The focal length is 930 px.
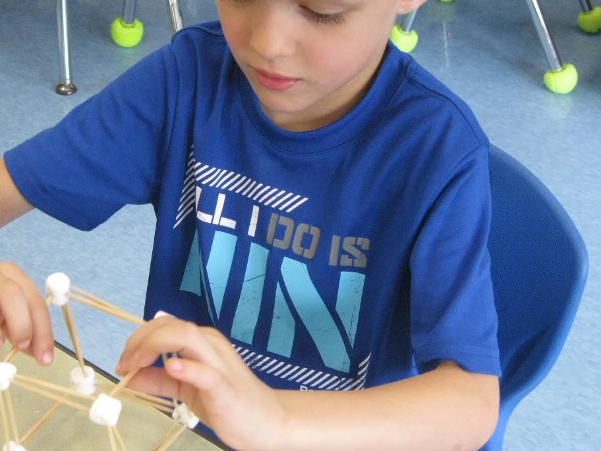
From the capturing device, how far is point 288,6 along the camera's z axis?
0.69m

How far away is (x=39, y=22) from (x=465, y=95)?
1240mm

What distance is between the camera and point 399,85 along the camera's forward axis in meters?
0.84

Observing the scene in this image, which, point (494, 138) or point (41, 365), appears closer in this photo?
point (41, 365)

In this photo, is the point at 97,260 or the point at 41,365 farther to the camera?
the point at 97,260

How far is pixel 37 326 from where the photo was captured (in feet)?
2.09

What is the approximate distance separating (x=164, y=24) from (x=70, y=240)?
1041 millimetres

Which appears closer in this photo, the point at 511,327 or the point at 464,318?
the point at 464,318

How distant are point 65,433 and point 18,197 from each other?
0.31m

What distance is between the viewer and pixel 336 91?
82 cm

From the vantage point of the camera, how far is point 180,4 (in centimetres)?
288

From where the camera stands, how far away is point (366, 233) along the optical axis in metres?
0.84

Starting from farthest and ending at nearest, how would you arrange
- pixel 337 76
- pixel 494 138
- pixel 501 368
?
pixel 494 138 > pixel 501 368 > pixel 337 76

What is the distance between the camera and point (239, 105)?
87cm

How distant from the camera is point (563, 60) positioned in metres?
2.78

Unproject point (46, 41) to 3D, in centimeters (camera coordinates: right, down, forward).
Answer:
(-71, -52, 258)

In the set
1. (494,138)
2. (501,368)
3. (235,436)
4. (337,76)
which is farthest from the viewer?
(494,138)

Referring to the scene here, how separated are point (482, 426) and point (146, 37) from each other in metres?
2.12

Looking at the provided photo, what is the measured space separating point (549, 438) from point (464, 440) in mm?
926

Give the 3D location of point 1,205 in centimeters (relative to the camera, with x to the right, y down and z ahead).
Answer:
(-28, -2, 87)

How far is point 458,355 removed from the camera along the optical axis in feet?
2.45

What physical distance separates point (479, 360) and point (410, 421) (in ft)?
0.28

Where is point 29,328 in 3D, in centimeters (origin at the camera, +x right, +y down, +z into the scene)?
(-19, 7, 64)
